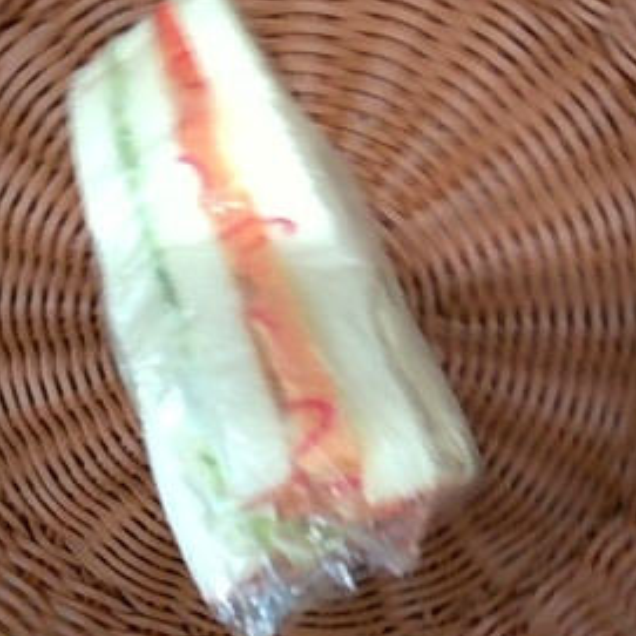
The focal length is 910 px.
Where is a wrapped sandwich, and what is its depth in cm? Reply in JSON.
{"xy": [256, 379], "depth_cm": 18.6}
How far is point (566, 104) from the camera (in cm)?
24.7
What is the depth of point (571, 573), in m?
0.276
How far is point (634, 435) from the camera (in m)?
0.268
